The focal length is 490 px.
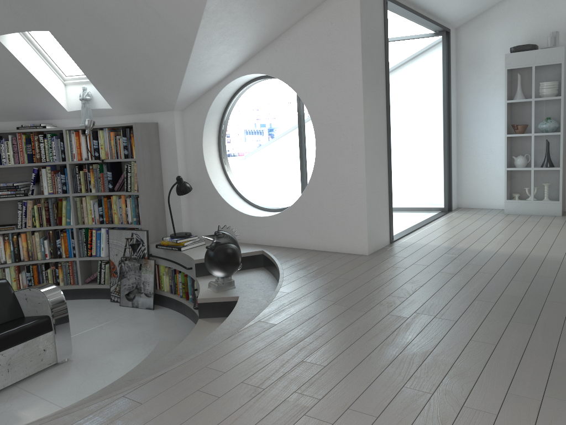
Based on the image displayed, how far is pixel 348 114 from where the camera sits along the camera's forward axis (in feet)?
14.5

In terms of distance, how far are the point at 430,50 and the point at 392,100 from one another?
3.35 m

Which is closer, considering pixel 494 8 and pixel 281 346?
pixel 281 346

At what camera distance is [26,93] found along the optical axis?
18.1ft

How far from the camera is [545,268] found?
3792mm

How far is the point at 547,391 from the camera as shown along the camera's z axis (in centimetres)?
205

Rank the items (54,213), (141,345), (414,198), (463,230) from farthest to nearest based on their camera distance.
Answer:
1. (414,198)
2. (54,213)
3. (463,230)
4. (141,345)

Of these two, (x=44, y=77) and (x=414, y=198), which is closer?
(x=44, y=77)

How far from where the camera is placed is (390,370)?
90.5 inches

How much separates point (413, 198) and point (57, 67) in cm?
2450

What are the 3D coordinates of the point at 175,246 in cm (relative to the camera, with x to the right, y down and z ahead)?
(-112, 51, 513)

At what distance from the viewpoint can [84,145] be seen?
568cm

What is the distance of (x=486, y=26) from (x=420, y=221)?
275 centimetres

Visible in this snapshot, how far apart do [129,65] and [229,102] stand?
45.9 inches

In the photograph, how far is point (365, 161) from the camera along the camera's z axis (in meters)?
4.40

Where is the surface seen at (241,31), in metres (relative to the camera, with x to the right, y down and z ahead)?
(-0.36, -1.47, 4.33)

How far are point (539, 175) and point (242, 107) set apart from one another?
19581mm

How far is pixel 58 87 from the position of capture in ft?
18.7

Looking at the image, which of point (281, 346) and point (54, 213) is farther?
point (54, 213)

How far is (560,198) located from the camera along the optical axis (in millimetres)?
5883

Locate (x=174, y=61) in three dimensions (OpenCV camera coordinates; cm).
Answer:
(-101, -126, 456)

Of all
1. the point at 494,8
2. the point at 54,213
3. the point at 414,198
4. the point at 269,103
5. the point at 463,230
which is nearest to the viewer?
the point at 463,230

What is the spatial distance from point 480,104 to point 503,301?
418 centimetres
